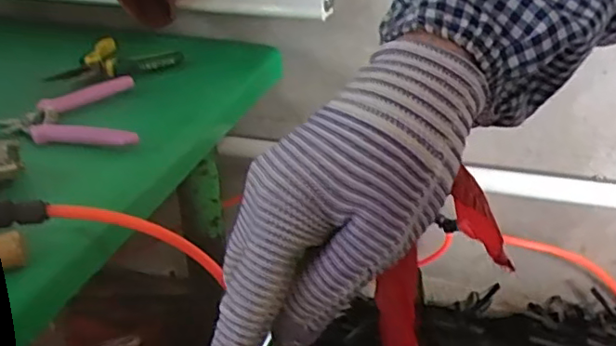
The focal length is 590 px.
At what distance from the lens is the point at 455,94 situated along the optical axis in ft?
0.762

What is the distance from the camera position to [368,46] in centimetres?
78.8

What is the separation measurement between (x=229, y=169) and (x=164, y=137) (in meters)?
0.327

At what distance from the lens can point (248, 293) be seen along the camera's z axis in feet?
0.738

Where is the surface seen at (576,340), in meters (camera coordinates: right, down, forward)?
(0.375, 0.234, 0.808)

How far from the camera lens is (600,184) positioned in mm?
738

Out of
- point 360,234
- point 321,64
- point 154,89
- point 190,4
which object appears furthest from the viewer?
point 321,64

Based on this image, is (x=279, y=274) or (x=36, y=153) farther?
(x=36, y=153)

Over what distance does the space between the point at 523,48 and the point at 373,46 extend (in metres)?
0.562

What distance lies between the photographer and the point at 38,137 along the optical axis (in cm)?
52.2

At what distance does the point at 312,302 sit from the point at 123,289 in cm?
84.4

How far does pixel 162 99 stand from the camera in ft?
2.010

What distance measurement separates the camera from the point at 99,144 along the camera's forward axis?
515 mm

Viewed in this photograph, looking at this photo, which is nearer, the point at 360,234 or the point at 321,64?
the point at 360,234

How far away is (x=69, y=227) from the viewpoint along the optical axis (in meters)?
0.421

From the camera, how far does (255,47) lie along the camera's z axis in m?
0.764

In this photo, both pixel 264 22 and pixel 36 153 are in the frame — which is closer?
pixel 36 153

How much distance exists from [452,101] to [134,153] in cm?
35.5

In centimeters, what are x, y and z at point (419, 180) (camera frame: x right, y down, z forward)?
(4.3, 0.3, 22.4)

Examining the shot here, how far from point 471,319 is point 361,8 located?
49.2cm

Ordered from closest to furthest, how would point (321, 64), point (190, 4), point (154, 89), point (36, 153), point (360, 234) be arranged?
point (360, 234) < point (36, 153) < point (154, 89) < point (190, 4) < point (321, 64)

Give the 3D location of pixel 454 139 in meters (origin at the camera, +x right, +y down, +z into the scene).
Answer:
(0.058, -0.013, 0.230)

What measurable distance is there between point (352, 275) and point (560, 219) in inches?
26.38
